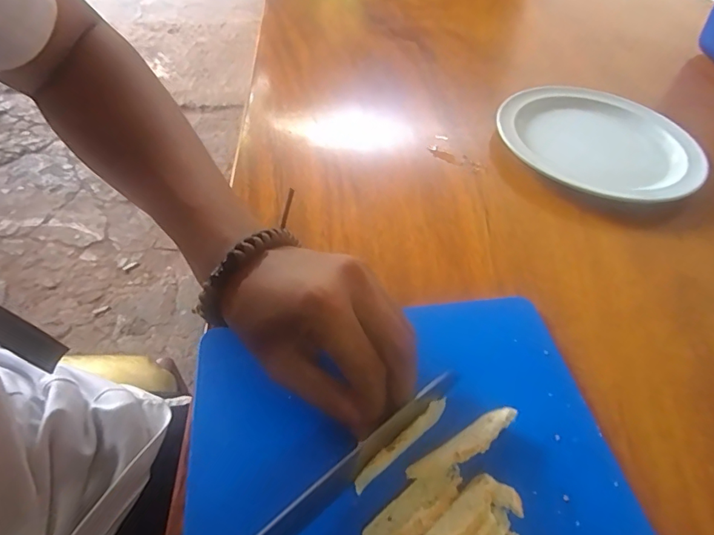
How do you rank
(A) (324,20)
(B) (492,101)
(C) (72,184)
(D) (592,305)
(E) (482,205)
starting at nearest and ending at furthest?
(D) (592,305)
(E) (482,205)
(B) (492,101)
(A) (324,20)
(C) (72,184)

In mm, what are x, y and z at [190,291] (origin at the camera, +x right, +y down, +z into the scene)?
(-430, 62, 1248)

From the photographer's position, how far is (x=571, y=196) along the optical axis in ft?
1.44

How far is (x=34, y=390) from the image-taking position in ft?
1.27

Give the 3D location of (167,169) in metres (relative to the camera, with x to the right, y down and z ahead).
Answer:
(-0.123, -0.064, 0.315)

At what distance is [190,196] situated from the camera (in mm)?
304

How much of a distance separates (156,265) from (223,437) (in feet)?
3.71

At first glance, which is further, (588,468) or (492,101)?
(492,101)

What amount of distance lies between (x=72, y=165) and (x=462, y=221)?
4.947 feet

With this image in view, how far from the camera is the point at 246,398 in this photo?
0.957 ft

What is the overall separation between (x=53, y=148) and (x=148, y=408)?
1.52 meters

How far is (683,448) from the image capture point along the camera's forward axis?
281 millimetres

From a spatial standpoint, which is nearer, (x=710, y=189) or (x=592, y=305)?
(x=592, y=305)

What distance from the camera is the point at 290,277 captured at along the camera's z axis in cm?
24.6

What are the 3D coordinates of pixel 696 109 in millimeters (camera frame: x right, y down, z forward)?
(453, -211, 595)

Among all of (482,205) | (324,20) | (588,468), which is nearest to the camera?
(588,468)

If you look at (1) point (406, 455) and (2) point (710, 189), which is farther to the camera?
(2) point (710, 189)

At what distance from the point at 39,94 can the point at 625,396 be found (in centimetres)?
46.0

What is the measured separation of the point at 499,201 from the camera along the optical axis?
0.44m

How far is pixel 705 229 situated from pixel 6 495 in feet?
1.91

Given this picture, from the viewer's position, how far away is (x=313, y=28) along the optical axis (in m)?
0.67

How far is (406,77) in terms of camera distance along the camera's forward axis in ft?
2.00

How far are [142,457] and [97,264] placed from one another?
1.07 metres
